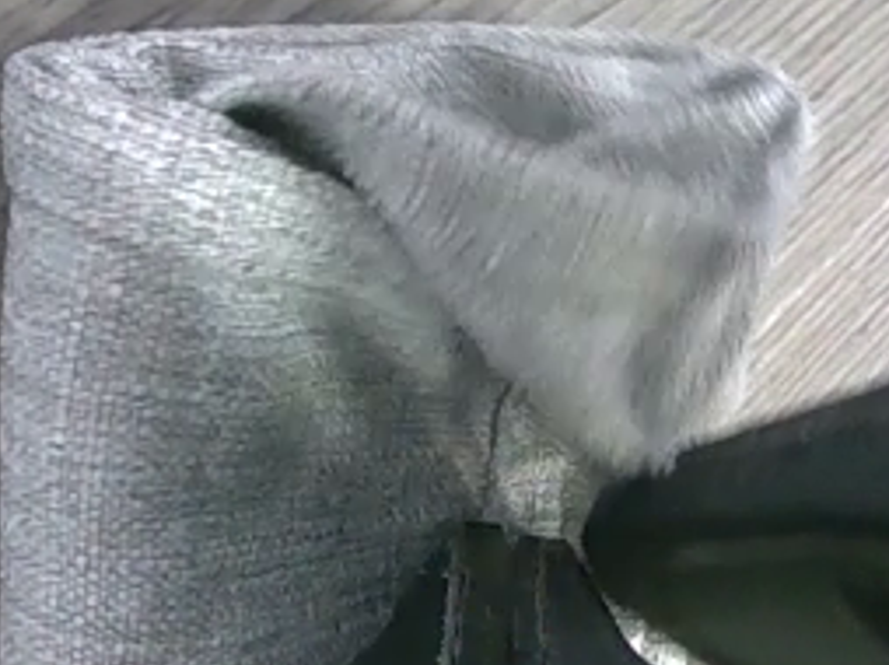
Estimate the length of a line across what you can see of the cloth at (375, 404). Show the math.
Real size ≈ 7.4 cm
Edge pixels: (1, 404), (708, 404)
Size in the image = 708 - 1 = 707 px
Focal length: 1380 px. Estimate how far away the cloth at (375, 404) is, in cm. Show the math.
Distance = focal length * real size / size in the image = 1380 * 7.4 / 707 = 14.4 cm
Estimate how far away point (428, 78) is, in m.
0.140
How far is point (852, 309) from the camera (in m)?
0.205
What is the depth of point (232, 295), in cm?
13.1
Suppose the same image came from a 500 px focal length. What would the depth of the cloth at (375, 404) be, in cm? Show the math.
Distance = focal length * real size / size in the image = 500 * 7.4 / 707 = 5.2 cm
